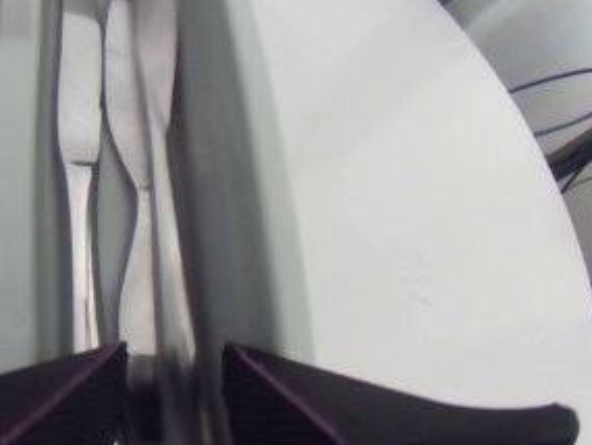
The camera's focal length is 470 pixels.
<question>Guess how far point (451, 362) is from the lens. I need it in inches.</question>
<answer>7.8</answer>
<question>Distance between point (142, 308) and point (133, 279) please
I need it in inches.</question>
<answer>0.4</answer>
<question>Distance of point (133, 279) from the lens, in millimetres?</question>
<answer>133</answer>
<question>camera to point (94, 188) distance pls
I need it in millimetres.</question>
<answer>139</answer>
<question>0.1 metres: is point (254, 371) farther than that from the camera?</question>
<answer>no</answer>
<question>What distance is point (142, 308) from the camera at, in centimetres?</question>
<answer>13.1</answer>
